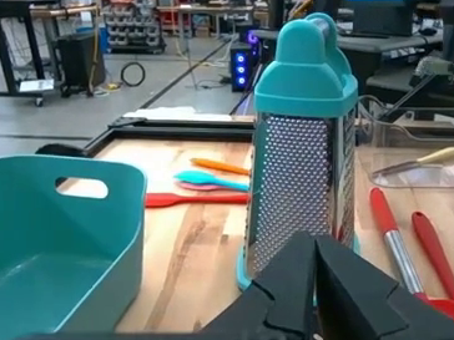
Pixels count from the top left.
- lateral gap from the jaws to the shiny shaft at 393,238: 12 centimeters right.
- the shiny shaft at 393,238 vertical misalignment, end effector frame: 17 centimeters down.
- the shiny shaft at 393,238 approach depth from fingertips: 31 centimeters.
